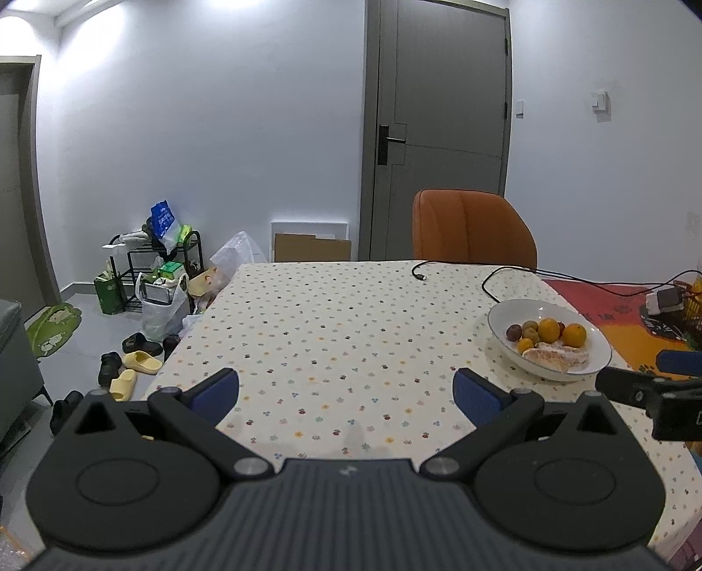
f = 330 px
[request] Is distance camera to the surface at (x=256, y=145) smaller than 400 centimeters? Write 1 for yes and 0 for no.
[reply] 1
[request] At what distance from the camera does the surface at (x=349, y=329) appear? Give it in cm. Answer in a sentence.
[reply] The z-distance from the camera to the surface at (x=349, y=329) is 49 centimeters.
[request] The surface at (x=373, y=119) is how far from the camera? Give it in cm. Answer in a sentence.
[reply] In camera coordinates, the surface at (x=373, y=119) has a depth of 165 centimeters.
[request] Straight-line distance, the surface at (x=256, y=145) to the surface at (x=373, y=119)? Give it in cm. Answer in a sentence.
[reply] The estimated distance from the surface at (x=373, y=119) to the surface at (x=256, y=145) is 69 centimeters.
